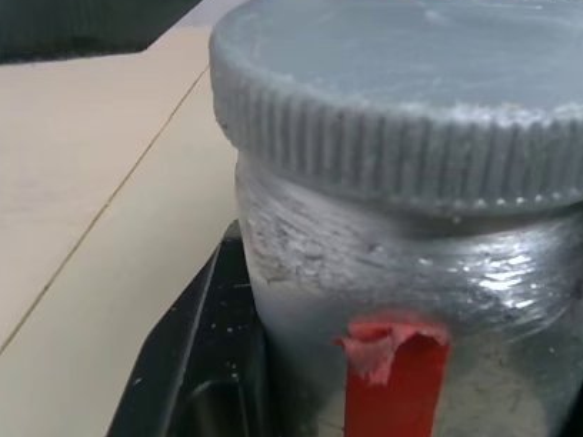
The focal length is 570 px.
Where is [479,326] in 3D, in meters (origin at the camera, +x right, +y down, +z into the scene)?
(0.018, 0.010, 0.054)

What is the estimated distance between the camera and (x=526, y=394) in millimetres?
58

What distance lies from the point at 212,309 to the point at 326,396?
0.66 inches

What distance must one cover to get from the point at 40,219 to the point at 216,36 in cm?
35.6

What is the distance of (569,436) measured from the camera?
66 millimetres

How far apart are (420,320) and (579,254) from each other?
0.055 ft

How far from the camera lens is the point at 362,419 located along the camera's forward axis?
0.201ft

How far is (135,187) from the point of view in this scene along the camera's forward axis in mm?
401

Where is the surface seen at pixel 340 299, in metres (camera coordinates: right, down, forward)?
(0.005, 0.008, 0.056)

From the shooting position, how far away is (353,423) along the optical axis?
2.45 inches

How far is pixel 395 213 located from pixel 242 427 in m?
0.030

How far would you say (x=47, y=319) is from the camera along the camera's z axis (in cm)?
30.5

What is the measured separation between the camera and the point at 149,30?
0.072 m

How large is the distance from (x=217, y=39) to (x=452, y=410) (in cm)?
4.5

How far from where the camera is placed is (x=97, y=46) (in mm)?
65

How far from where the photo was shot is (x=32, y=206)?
0.391 m

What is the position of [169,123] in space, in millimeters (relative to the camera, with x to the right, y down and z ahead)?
(-101, -80, 477)
